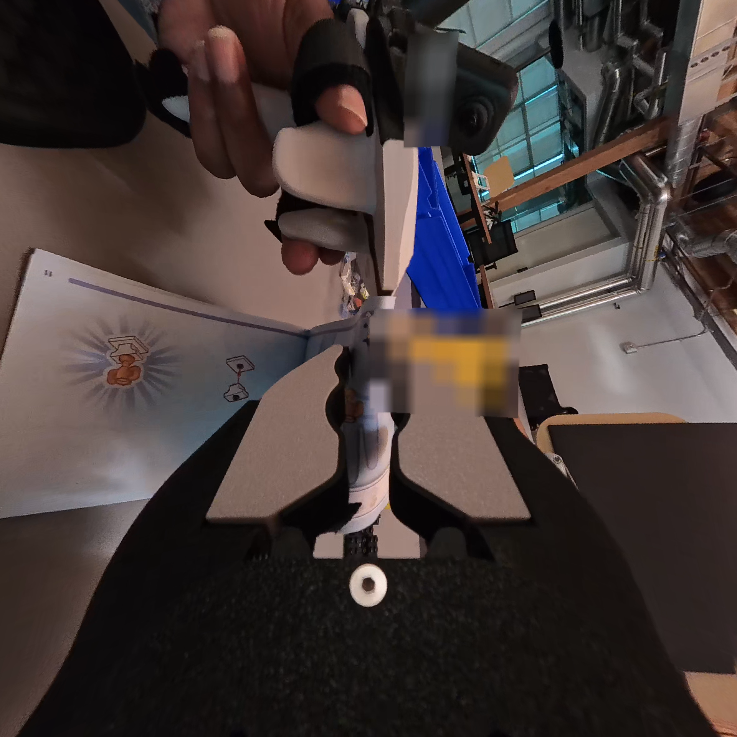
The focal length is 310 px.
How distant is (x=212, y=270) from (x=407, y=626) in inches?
8.92

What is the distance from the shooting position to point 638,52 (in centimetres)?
380.9

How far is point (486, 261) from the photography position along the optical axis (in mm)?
4197

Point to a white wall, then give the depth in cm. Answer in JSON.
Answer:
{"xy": [598, 359], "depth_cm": 444.6}

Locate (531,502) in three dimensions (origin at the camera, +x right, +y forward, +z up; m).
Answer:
(0.035, 0.066, -0.029)

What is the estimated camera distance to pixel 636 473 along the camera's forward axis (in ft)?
1.457

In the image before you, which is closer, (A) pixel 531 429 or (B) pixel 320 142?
(B) pixel 320 142

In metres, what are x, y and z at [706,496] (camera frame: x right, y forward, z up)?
(0.462, 0.422, -0.175)

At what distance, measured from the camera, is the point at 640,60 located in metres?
3.683

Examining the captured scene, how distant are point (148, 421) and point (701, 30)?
4486 mm

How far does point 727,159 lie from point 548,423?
5.192 m

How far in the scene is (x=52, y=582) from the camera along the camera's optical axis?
11.4 cm

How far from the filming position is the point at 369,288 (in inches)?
5.89

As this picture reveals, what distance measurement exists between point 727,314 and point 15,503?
223.08 inches

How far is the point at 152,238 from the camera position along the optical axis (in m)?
0.180

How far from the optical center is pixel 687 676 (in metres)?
0.342

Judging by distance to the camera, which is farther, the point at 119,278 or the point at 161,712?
the point at 119,278

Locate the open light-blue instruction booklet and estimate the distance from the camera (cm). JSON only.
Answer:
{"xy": [119, 399], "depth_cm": 14.7}

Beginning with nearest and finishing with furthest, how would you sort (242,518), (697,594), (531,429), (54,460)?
(242,518), (54,460), (697,594), (531,429)
